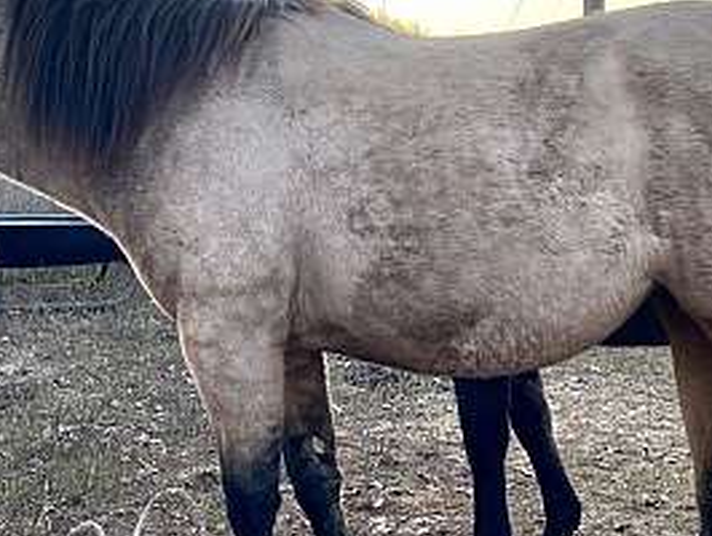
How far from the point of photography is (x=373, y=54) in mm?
2507

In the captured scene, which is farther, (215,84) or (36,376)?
(36,376)

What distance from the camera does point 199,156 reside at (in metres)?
2.36

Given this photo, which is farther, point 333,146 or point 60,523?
point 60,523

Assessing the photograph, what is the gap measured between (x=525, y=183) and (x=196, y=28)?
99 cm

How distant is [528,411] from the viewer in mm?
3518

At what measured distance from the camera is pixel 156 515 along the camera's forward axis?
3.98 metres

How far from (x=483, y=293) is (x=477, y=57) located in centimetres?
64

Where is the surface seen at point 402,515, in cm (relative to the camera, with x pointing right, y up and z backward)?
(21, -111, -405)

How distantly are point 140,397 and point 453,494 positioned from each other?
2.31 m

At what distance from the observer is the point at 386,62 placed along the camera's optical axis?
2.47m

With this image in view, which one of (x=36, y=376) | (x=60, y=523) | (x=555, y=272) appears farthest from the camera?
(x=36, y=376)

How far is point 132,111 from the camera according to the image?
2.46 m

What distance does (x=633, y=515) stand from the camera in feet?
13.3

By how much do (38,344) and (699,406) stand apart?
5.50 m

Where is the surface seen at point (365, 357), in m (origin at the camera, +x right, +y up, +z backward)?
(0.02, -0.26, -2.57)

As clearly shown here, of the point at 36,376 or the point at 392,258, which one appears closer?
the point at 392,258

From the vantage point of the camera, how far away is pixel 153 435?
16.5 ft

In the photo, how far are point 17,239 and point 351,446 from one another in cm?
428

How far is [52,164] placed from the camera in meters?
2.61

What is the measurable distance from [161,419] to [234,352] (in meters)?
3.13

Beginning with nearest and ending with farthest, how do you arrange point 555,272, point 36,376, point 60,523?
point 555,272 → point 60,523 → point 36,376

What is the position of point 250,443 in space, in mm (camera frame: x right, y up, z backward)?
(-289, -477, -2441)
